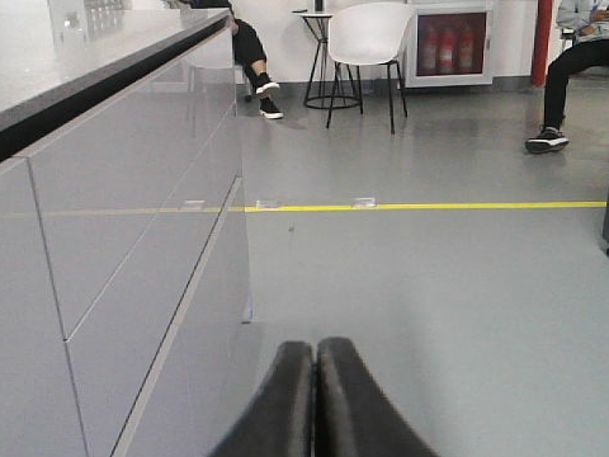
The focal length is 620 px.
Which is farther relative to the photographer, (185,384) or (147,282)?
(185,384)

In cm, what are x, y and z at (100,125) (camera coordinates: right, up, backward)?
(-22.5, 11.4, -69.5)

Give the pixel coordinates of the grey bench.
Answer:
(62, 74)

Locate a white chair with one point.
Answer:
[369,29]

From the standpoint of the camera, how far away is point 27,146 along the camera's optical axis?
0.534 m

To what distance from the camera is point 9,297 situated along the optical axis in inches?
19.61

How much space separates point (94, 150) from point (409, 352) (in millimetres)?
1270

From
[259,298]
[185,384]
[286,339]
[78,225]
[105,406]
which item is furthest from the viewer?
[259,298]

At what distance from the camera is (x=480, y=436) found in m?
1.441

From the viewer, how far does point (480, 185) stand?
3.000m

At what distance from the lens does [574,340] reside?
1.776 m

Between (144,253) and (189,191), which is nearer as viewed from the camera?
(144,253)

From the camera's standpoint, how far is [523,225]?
255.2 centimetres

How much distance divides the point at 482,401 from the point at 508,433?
11.7 cm

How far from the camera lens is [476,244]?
239.8cm

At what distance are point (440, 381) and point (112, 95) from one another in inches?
47.25

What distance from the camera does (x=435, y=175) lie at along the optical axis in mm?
3166

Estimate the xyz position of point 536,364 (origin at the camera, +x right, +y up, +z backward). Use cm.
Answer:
(61.8, -36.5, -168.0)

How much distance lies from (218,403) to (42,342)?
2.826 feet
